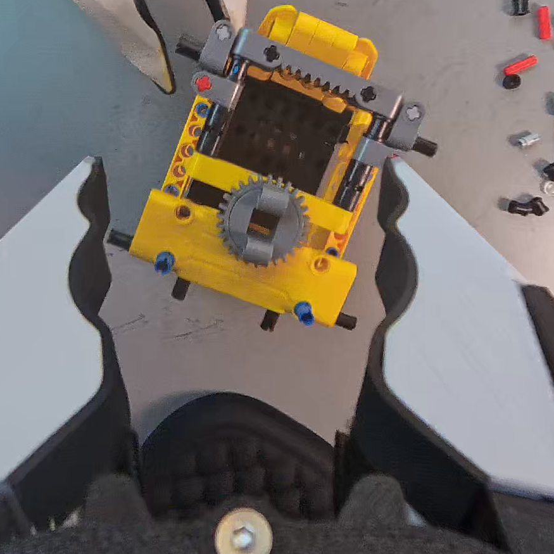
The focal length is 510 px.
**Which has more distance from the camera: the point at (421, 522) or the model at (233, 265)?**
the model at (233, 265)

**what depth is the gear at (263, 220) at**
about 15.4cm

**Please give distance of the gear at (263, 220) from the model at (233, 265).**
about 2.0cm

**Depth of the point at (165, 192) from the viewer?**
about 17.2cm

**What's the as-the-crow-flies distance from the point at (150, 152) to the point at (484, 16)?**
about 18.2cm

